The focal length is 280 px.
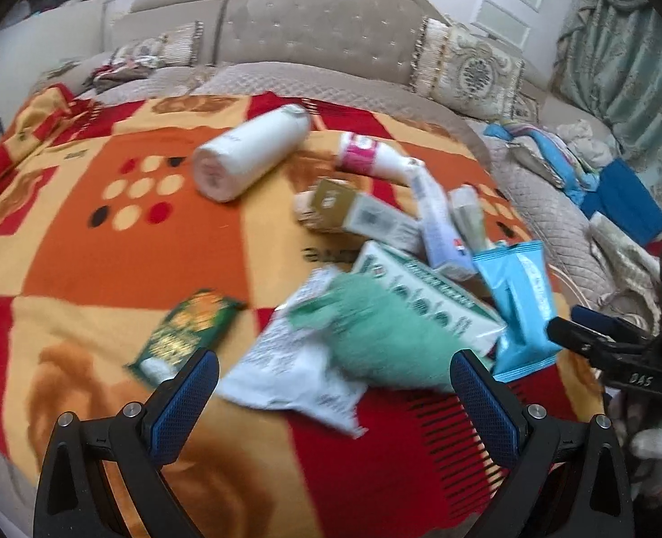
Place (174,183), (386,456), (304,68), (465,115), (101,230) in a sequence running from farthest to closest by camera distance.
(465,115) > (304,68) > (174,183) > (101,230) > (386,456)

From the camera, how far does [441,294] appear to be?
0.181 meters

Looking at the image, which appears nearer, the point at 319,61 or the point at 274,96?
the point at 274,96

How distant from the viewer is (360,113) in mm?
510

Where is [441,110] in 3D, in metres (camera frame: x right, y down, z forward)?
(0.519, -0.757, 1.095)

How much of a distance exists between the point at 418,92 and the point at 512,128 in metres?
0.547

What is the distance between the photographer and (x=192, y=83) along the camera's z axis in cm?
94.8

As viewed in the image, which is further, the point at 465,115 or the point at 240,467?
the point at 465,115

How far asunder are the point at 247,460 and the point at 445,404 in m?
0.144

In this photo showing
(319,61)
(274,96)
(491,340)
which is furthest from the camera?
(319,61)

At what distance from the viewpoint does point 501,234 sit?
0.335m

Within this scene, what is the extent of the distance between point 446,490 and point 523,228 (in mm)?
399

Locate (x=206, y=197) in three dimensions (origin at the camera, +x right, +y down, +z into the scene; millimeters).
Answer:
(-132, -76, 268)

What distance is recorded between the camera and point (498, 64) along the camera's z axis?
1.045 metres

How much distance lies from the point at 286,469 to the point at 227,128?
1.435 ft

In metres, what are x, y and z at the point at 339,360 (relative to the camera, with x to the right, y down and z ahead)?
(0.004, 0.051, 0.150)

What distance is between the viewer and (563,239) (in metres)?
0.723

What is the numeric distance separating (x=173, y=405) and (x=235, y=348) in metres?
0.111

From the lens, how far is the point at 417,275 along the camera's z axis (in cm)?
18.6

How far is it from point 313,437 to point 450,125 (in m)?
1.278

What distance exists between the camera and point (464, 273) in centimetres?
21.5

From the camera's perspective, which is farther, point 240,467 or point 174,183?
point 174,183

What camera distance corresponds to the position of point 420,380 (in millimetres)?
137
